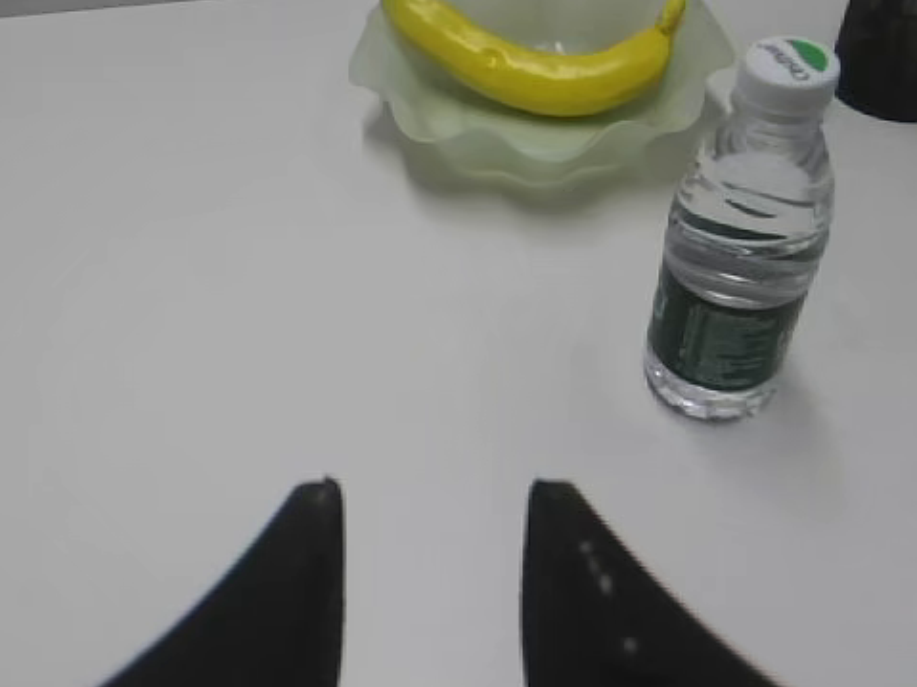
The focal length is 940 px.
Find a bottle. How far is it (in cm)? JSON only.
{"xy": [747, 226], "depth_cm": 34.0}
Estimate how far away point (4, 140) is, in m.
0.600
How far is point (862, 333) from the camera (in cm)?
44.8
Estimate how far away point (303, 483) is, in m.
0.410
